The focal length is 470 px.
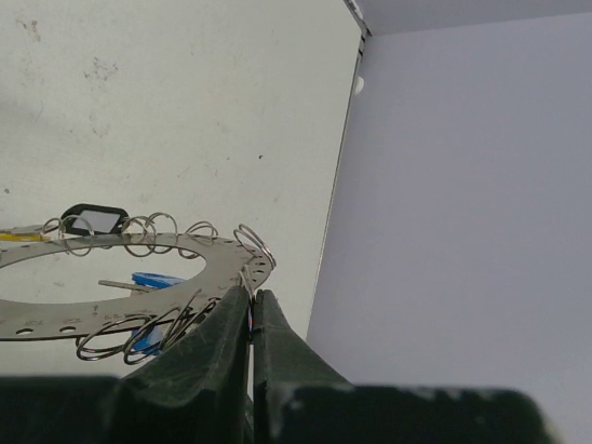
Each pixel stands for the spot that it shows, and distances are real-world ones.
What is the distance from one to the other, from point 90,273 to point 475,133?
698 mm

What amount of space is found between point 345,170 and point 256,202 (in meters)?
0.338

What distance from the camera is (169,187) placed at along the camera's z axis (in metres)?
0.502

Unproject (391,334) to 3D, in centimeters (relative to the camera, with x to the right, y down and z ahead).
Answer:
(16.8, 19.9, 83.0)

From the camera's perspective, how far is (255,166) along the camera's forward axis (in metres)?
0.643

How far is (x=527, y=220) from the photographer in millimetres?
782

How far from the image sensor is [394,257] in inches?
33.90

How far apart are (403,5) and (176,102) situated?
22.47 inches

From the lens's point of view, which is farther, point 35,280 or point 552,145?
point 552,145

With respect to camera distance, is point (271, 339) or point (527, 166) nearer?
point (271, 339)

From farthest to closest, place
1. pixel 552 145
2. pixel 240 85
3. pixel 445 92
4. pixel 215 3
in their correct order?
pixel 445 92 > pixel 552 145 > pixel 240 85 > pixel 215 3

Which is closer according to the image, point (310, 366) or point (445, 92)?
point (310, 366)

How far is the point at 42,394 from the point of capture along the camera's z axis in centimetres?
3.1

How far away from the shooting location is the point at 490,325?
0.766 metres

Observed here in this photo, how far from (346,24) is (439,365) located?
0.613 meters

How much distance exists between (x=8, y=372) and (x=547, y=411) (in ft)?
2.350

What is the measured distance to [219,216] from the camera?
1.911 feet

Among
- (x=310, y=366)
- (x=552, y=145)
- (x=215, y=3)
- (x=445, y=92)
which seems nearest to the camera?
(x=310, y=366)

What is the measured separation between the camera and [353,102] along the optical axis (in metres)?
0.965

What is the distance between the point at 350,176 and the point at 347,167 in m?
0.020

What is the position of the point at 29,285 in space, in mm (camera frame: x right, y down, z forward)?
(-218, 52, 367)

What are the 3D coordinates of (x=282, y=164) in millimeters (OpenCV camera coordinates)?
(-21, -85, 705)

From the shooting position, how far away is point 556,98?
807 mm
